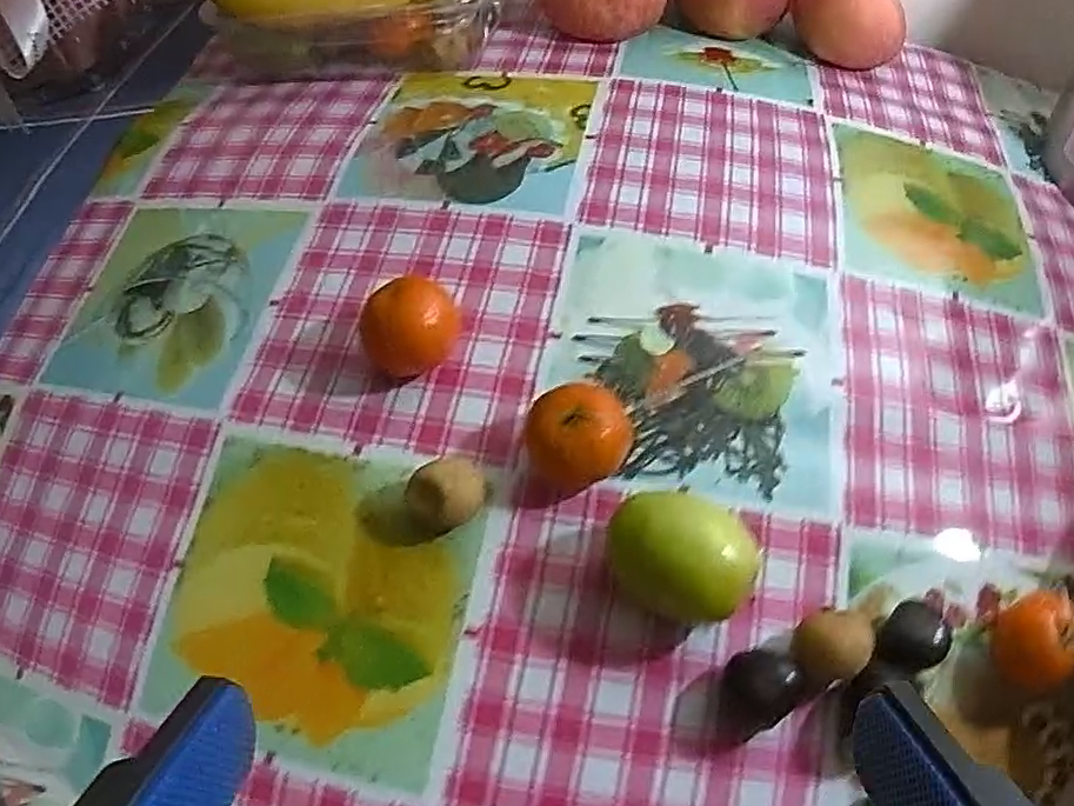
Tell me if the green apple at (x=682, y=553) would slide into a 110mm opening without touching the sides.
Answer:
yes
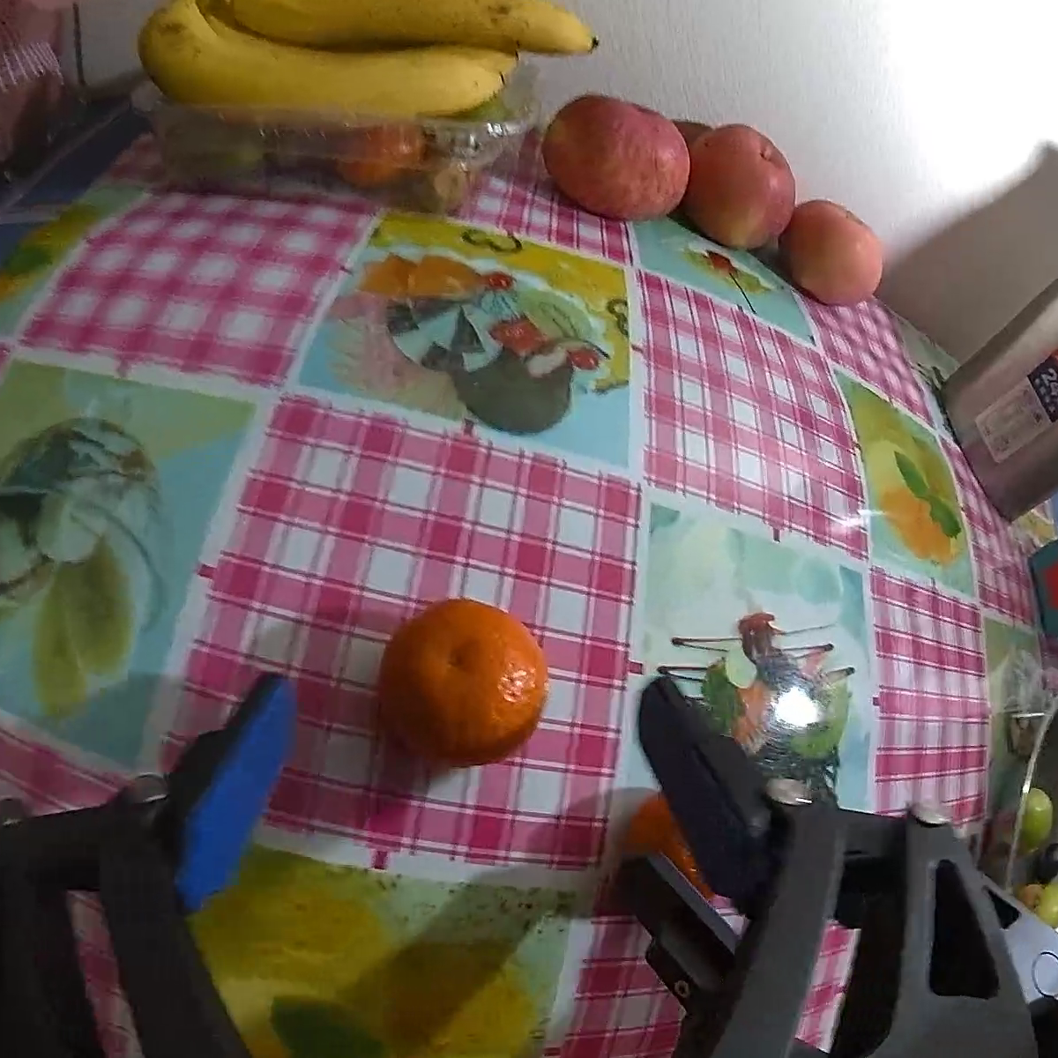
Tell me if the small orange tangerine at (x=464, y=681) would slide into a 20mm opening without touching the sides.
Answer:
no
